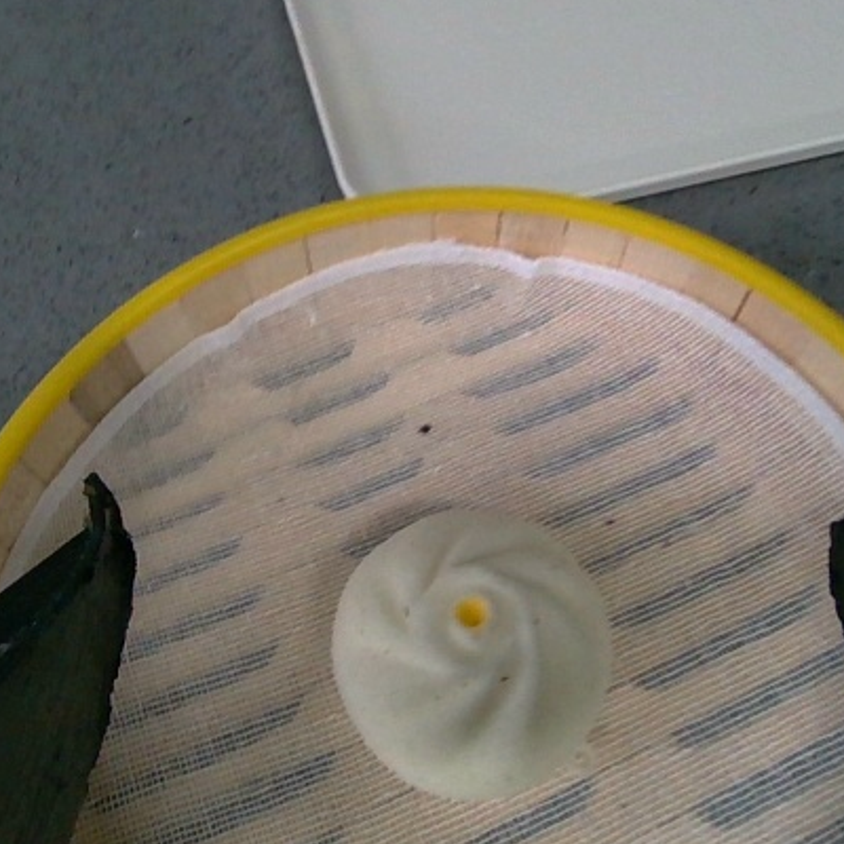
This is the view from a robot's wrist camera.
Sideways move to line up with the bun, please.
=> Something like 5 millimetres right.
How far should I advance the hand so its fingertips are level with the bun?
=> Still 33 millimetres.
